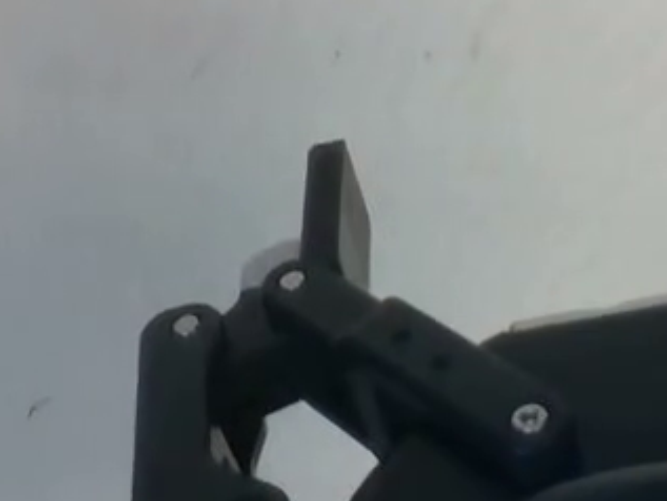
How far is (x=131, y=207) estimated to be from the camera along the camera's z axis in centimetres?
49.5

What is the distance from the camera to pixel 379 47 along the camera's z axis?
459 mm

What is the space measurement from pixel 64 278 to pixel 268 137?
4.08 inches

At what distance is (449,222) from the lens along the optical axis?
501mm

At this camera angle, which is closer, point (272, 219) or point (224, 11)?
point (224, 11)

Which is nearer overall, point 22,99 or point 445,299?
point 22,99

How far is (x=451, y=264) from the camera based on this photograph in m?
0.513

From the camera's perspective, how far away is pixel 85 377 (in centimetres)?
54.2

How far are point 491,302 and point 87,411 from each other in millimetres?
179

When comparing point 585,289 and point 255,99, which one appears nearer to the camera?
point 255,99

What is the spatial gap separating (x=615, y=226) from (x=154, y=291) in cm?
18.6

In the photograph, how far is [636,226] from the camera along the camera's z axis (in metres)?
0.504

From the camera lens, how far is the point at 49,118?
1.554 ft

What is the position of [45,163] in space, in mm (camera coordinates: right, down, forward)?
(-106, -32, 484)

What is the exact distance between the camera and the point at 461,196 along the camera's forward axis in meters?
0.495

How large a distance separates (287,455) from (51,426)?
10.2 centimetres

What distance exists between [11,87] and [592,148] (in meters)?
0.214

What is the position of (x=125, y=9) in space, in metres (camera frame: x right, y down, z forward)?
(-0.071, -0.083, 0.451)

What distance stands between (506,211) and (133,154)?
0.472 feet

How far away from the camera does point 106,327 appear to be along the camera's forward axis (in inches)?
20.75

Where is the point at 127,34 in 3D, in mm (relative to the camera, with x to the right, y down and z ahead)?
(-72, -75, 456)
